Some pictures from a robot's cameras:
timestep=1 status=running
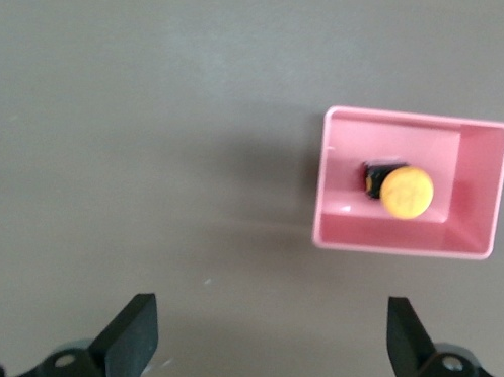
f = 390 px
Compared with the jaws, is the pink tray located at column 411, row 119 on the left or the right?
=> right
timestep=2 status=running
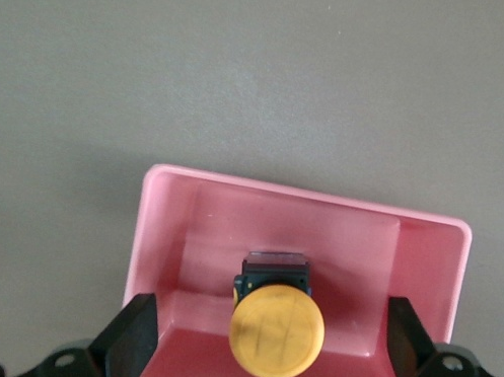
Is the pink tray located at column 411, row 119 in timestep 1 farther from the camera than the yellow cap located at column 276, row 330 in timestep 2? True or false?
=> True
